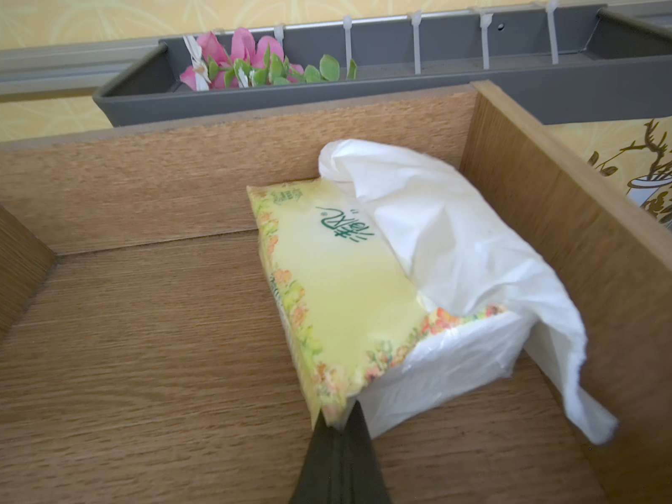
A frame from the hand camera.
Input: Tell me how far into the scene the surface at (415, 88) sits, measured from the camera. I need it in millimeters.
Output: About 182 mm
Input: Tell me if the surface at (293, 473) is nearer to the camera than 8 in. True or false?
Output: True
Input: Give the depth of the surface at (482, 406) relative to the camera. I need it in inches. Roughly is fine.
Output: About 5 in
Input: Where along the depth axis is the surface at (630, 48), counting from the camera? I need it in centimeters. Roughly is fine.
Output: About 24 cm
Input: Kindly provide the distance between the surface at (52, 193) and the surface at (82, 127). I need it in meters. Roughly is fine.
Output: About 0.24 m
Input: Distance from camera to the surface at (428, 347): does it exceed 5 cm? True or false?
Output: True
